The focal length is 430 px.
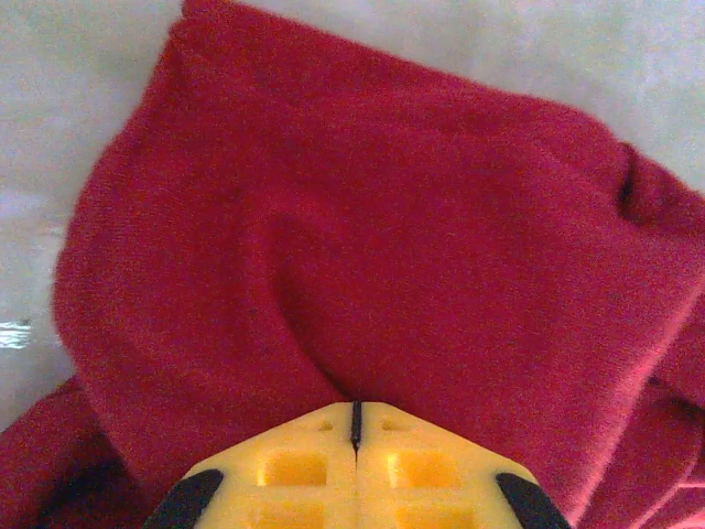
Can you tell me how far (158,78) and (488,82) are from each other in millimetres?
96

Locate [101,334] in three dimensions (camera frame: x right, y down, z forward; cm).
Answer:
(-5.7, 1.6, 9.7)

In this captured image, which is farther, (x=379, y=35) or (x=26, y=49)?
(x=379, y=35)

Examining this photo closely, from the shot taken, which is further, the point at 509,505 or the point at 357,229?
the point at 357,229

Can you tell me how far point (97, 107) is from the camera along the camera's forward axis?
0.337ft

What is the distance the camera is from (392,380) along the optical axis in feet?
0.333

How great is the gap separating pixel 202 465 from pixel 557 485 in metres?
0.085

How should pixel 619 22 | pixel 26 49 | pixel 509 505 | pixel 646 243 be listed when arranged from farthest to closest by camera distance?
pixel 619 22 > pixel 646 243 > pixel 26 49 > pixel 509 505

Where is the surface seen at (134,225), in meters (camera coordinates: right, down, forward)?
(-0.051, -0.009, 0.101)

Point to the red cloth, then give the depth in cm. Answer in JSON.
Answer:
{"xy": [375, 254], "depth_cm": 10.8}

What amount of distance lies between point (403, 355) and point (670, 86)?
0.153 m

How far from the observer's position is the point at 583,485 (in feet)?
0.345

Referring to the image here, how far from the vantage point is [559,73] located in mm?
144

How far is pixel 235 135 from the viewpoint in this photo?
0.350 ft

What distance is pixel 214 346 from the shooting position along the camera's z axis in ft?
0.328

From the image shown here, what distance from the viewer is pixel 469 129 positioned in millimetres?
117

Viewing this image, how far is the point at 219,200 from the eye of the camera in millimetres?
107

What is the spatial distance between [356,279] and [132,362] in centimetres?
5.4
